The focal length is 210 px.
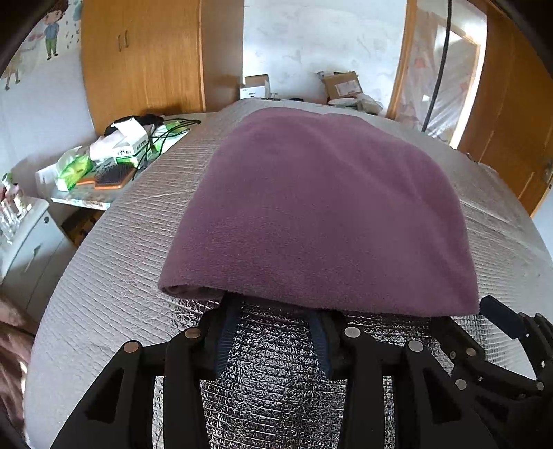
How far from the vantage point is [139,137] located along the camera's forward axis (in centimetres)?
43.6

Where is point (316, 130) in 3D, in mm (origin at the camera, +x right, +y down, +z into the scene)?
(35, -94, 167)

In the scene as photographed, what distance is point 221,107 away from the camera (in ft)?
3.052

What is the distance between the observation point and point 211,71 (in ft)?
2.338

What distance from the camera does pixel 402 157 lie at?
0.162 m

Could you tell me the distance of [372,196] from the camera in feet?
0.419

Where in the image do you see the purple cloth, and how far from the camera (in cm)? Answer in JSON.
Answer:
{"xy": [321, 214], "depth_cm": 11.3}

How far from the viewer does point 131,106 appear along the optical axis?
744 millimetres

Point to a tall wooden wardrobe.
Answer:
(145, 58)

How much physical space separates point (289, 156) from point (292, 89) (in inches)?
51.83

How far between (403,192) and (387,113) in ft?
4.530

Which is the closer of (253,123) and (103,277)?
(103,277)

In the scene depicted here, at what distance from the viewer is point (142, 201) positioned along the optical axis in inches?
7.16

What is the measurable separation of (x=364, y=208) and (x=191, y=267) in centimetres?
10.1

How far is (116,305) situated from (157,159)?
0.203 metres

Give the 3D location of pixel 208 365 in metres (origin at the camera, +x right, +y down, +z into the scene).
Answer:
(-0.024, 0.046, 0.064)

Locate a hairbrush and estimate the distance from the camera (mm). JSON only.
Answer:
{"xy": [110, 178], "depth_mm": 422}

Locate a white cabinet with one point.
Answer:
[31,241]

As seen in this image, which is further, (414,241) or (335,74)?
(335,74)

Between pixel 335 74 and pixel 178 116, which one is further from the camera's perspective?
pixel 335 74

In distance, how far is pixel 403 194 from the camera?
13.9 centimetres

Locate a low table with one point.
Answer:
(86, 202)
